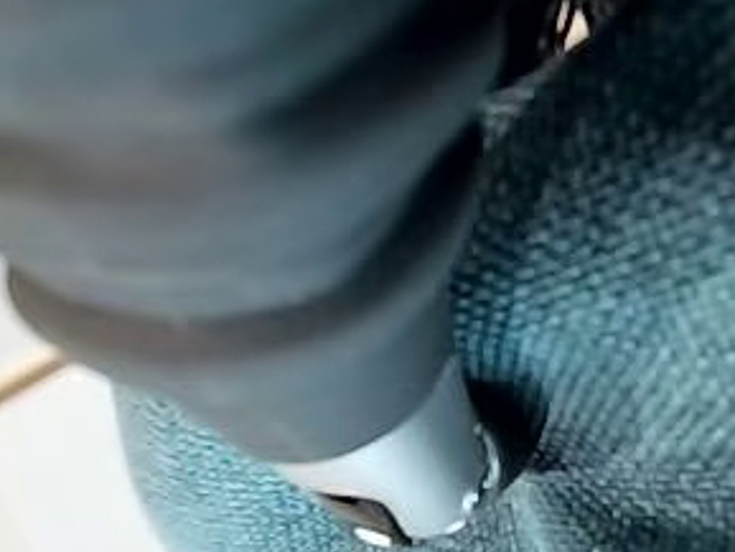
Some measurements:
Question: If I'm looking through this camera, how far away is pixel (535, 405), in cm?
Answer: Roughly 9.1 centimeters.

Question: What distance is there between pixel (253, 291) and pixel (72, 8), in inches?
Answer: Estimated: 0.9 inches.

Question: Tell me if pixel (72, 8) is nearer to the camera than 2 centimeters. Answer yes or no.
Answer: No

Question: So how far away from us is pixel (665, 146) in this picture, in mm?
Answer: Roughly 77 millimeters.

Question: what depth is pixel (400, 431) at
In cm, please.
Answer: 8.1 centimeters, roughly.

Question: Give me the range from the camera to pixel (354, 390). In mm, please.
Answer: About 74 millimeters from the camera.

